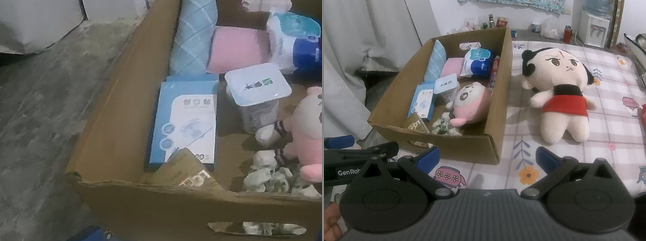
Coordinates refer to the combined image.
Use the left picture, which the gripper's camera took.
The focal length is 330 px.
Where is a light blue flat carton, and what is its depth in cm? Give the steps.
Location: (183, 123)
Endpoints: (154, 120), (216, 122)
Span in pixels = √((216 - 154)² + (122 - 120)²) = 62 px
Real span ≈ 6.6 cm
Depth = focal length · real span / span in pixels = 330 · 6.6 / 62 = 35.1 cm
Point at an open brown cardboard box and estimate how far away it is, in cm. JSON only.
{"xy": [264, 219], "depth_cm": 21.8}
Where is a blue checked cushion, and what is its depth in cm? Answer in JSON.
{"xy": [195, 29], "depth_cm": 42.9}
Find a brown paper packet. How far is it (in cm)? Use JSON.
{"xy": [185, 171], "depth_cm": 28.2}
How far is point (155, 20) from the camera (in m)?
0.37
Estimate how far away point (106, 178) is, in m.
0.27
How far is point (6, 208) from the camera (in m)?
0.84
